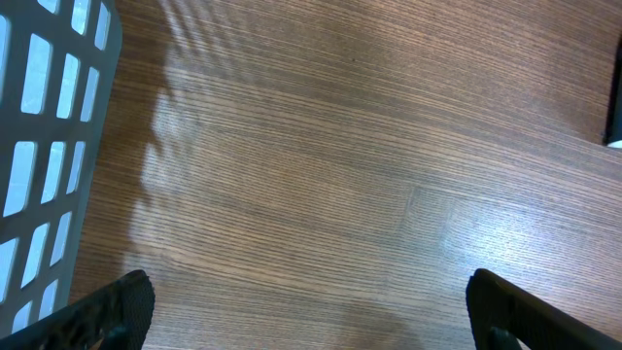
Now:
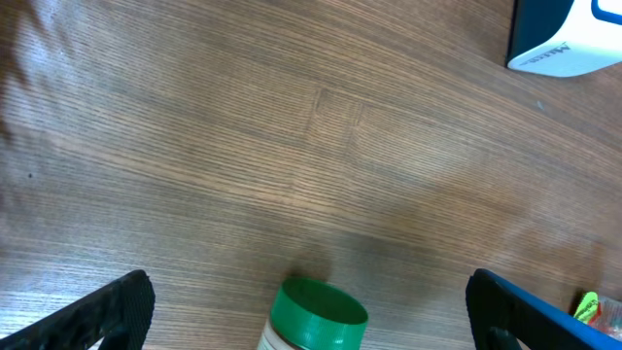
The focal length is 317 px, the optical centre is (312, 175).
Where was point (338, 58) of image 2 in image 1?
[431, 156]
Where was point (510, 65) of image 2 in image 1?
[611, 145]
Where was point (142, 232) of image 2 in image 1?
[248, 335]
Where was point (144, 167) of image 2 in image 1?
[250, 275]
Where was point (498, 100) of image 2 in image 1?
[595, 180]
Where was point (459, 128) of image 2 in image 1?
[553, 213]
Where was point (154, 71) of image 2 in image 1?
[259, 185]
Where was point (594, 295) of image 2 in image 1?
out of view
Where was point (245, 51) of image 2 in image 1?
[342, 157]
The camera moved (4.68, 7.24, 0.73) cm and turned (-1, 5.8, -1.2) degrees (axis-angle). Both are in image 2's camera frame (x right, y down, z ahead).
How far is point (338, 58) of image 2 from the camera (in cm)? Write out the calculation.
Same point in image 1: (431, 156)
Lens distortion: small
With the camera's turn undone = (431, 156) rotated by (1, -5.8, 1.2) degrees = (396, 153)
Parallax in y = 153 - 58 = 95 px
Pixels from centre = 153 - 175 = -22 px
Depth = (focal length × move down - pixels from centre × move ahead) / parallax = (317 × 7.24 - (-22) × 0.73) / 95 = (2295.08 - (-16.06)) / 95 = 2311.14 / 95 = 24.3 cm
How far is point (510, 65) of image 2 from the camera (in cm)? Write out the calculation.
Same point in image 1: (611, 145)
Lens distortion: small
With the camera's turn undone = (611, 145) rotated by (1, -5.8, 1.2) degrees = (556, 148)
Parallax in y = 148 - 65 = 83 px
Pixels from centre = 148 - 175 = -27 px
Depth = (focal length × move down - pixels from centre × move ahead) / parallax = (317 × 7.24 - (-27) × 0.73) / 83 = (2295.08 - (-19.71)) / 83 = 2314.79 / 83 = 27.9 cm
